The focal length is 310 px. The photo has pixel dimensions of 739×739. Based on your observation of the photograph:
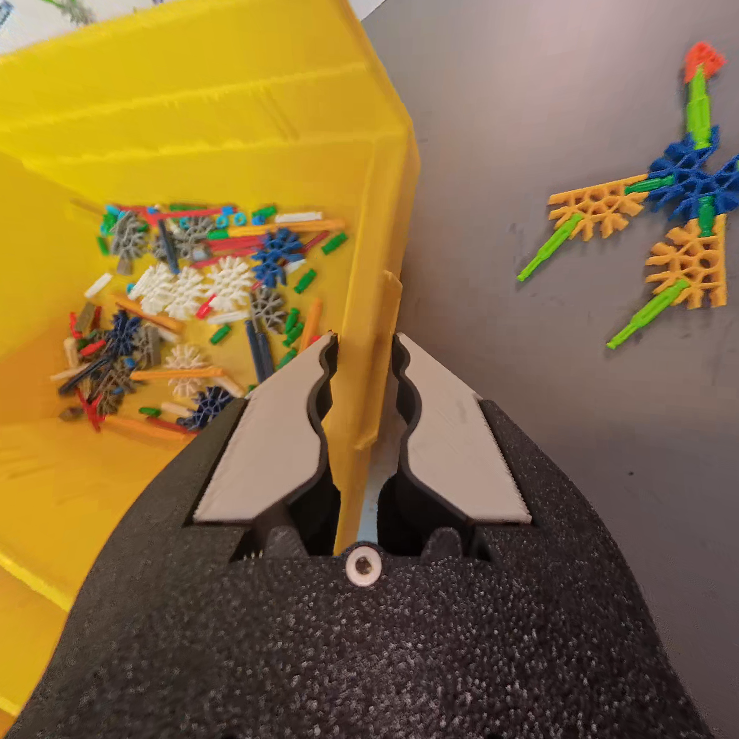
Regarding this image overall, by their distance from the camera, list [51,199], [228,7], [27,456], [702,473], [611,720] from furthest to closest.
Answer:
[51,199], [27,456], [702,473], [228,7], [611,720]

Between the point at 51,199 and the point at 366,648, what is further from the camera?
the point at 51,199

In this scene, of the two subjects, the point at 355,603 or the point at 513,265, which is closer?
the point at 355,603

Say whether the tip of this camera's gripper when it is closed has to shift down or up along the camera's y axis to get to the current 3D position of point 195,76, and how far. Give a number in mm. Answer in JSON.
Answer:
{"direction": "up", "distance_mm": 102}

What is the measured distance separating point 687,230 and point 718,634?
0.560 feet

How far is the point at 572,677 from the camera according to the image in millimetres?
41

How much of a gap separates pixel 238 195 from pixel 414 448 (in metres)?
0.20

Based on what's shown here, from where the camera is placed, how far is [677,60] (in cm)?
13.9

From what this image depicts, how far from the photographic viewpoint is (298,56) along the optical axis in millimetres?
107

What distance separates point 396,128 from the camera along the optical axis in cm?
12.9

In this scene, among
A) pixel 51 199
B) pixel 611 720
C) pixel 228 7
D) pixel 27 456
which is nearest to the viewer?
pixel 611 720

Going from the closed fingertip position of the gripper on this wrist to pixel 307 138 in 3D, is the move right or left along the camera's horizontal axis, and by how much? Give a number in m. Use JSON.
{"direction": "left", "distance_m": 0.028}

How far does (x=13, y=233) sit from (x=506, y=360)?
34.9 cm

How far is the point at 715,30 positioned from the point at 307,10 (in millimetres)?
177

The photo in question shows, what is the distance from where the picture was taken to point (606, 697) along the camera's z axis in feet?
0.13

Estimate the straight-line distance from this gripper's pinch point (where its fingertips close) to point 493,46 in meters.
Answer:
0.17

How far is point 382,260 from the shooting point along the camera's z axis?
133 millimetres

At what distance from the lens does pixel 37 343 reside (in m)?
0.25

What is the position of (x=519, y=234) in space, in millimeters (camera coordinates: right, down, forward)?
(77, -69, 160)

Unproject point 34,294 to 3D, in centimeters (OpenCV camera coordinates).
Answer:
(-26.3, -5.9, 24.3)

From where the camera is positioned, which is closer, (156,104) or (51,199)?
(156,104)

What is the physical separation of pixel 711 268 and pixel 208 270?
27.1cm

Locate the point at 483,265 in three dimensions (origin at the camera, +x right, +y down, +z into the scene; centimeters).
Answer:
(6.1, -5.6, 16.5)

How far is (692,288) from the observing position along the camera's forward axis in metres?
0.13

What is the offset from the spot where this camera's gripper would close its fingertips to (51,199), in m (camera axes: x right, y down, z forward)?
(-0.239, -0.114, 0.081)

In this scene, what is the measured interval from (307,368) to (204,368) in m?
0.14

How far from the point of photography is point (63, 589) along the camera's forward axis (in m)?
0.12
